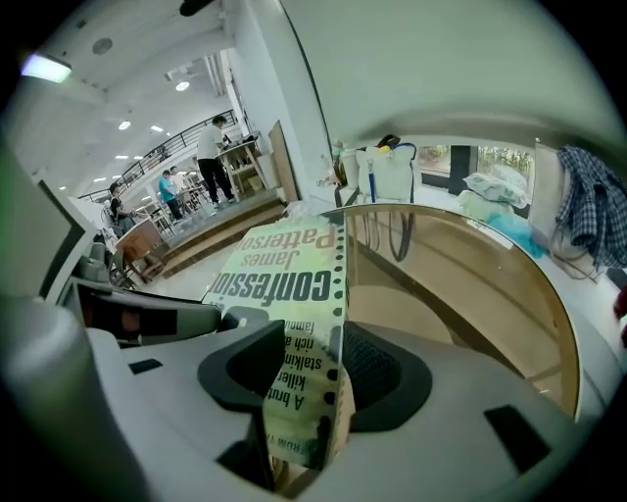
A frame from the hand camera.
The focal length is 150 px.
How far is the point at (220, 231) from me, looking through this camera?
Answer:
I'd estimate 174.3 centimeters.
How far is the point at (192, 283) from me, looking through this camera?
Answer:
I'd estimate 122.2 centimeters.
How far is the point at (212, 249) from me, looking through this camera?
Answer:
I'd estimate 156.9 centimeters.
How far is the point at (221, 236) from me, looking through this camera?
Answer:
I'd estimate 163.5 centimeters.
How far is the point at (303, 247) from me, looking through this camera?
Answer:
I'd estimate 14.9 centimeters.
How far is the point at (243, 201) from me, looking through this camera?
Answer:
I'd estimate 214.9 centimeters.
